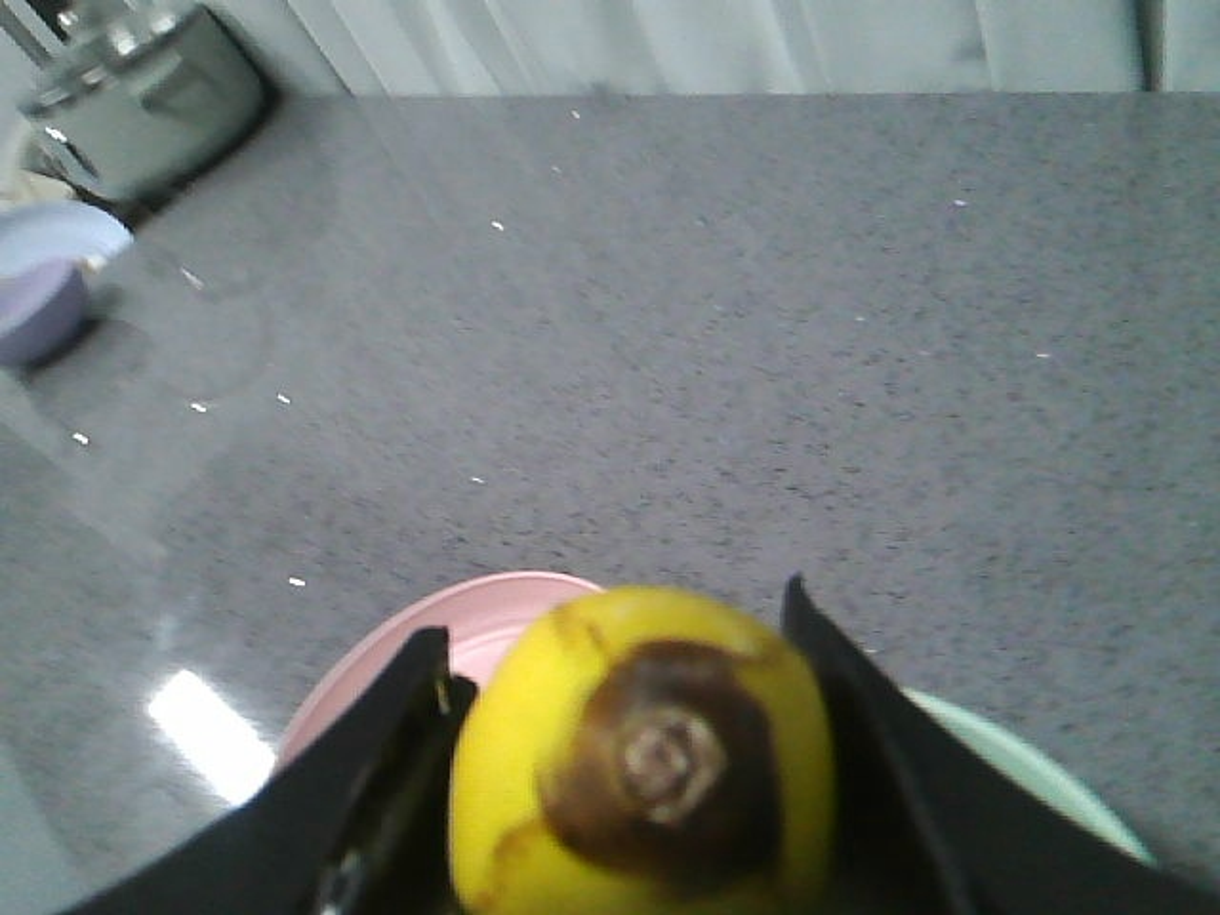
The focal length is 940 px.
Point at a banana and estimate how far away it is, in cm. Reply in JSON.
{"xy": [645, 761], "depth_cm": 7.5}
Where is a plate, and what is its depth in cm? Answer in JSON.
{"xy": [65, 229], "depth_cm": 111.1}
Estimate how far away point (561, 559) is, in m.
0.469
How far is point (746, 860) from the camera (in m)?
0.075
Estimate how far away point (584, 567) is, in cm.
46.0
